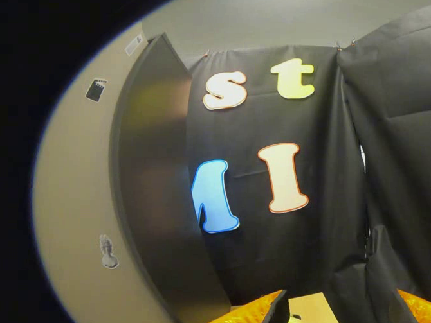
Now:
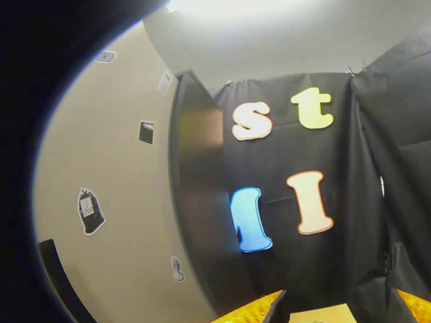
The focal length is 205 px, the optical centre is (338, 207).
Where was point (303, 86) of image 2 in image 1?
[286, 57]
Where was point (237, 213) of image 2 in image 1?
[201, 188]
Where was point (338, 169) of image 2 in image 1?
[316, 142]
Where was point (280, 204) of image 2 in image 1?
[249, 179]
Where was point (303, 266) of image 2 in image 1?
[275, 249]
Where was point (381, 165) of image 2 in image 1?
[364, 140]
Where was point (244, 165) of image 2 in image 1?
[211, 136]
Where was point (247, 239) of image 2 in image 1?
[211, 218]
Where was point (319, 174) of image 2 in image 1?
[294, 147]
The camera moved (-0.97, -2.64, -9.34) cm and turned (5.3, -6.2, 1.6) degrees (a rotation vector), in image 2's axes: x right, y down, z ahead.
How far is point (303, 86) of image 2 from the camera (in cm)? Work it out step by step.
Same point in image 1: (286, 57)
Lens distortion: too large to triangulate
Depth by eye ~ 90.0 cm
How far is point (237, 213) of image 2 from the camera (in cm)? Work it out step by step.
Same point in image 1: (201, 188)
Lens distortion: too large to triangulate
Depth by eye ~ 76.7 cm
